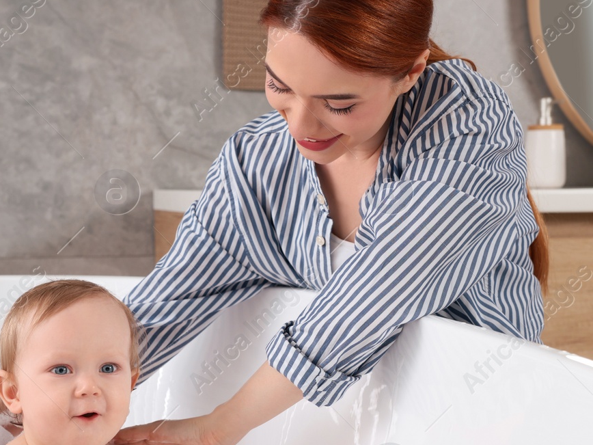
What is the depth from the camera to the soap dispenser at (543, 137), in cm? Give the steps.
Edges: (544, 97), (547, 188)
Real span parallel to the image plane ~ 19.7 cm
Span in pixels = sqrt((547 - 544)**2 + (188 - 97)**2) = 91 px
Focal length ~ 850 px
Distance from the camera = focal length * real span / span in pixels = 850 * 19.7 / 91 = 184.0 cm
